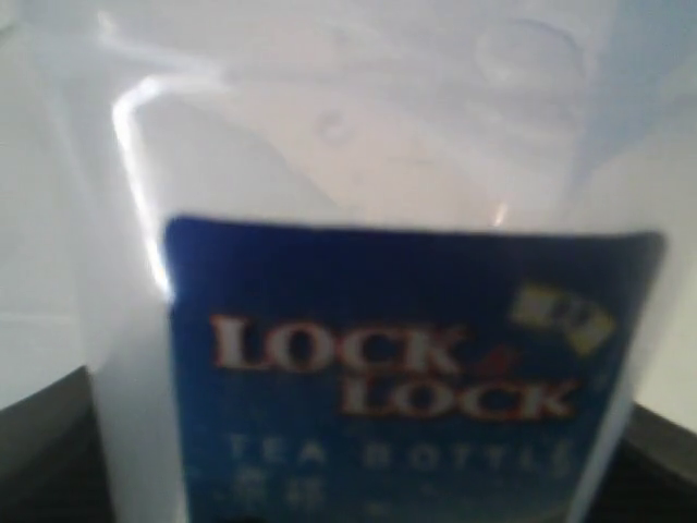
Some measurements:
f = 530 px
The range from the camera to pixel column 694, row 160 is 28.6 cm.
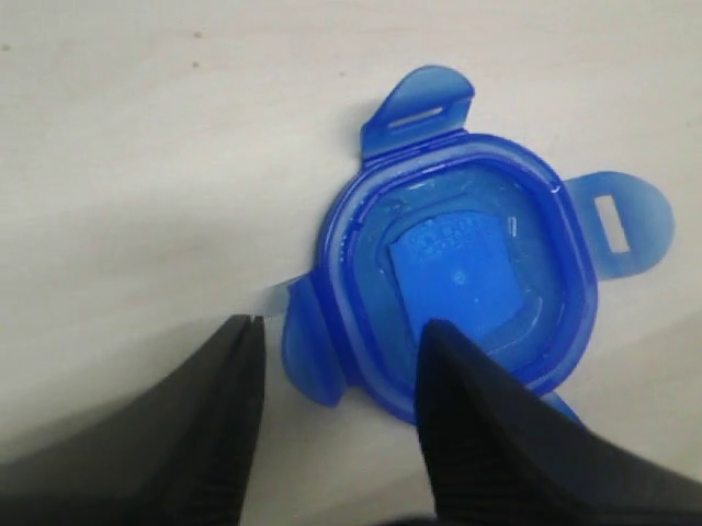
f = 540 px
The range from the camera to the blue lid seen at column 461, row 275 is 16.1 cm.
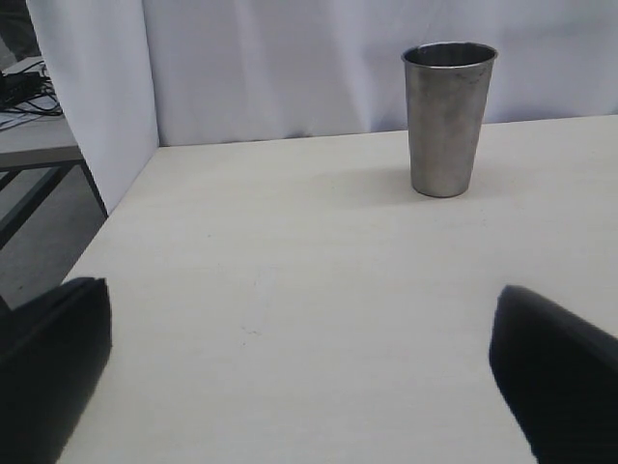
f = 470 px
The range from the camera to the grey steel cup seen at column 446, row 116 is 45.9 cm.
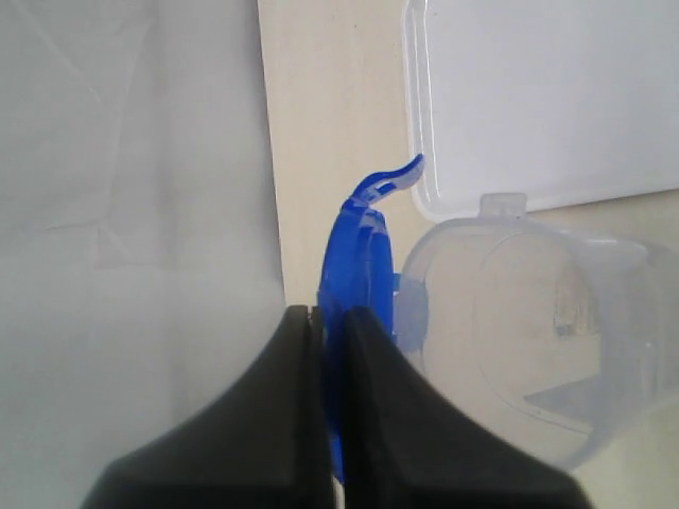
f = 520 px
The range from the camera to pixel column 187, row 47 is 55.8 cm.
